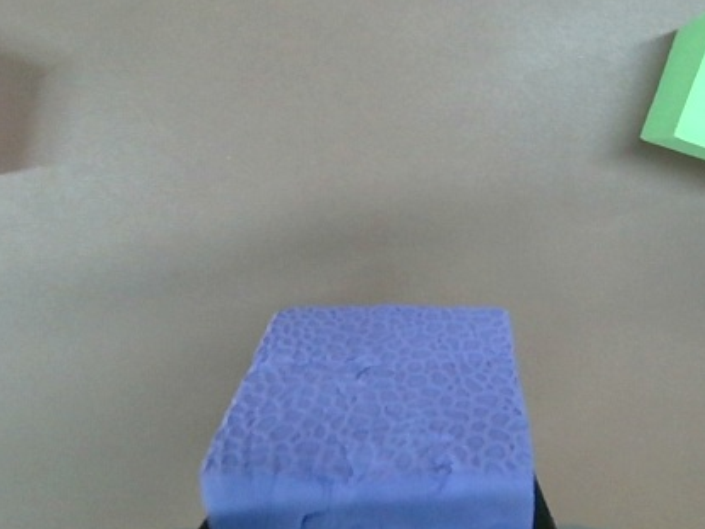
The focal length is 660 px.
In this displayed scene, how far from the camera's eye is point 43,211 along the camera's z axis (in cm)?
39.8

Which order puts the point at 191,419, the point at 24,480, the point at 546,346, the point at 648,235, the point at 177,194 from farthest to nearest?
the point at 24,480 > the point at 191,419 > the point at 177,194 > the point at 546,346 > the point at 648,235

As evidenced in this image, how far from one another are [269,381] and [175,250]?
0.849ft

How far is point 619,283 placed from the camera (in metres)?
0.342

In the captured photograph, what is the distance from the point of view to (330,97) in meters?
0.353

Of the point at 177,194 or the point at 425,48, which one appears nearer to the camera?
the point at 425,48

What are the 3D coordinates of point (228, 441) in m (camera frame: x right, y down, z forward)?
(-0.022, 0.032, 0.125)

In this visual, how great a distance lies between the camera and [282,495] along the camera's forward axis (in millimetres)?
115

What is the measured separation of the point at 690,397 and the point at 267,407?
29.8 cm

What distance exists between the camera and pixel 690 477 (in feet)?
1.165

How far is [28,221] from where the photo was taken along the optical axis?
0.401 metres

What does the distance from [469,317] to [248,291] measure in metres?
0.238

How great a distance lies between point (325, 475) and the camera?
11.4cm

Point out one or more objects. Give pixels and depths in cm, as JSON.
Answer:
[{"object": "purple block", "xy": [377, 465], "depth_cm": 11.4}]

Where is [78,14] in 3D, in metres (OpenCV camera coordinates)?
(-0.148, -0.136, 0.372)

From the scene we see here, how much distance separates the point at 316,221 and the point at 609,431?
0.202 metres

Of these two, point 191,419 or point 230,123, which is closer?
point 230,123

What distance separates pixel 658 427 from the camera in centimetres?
35.3
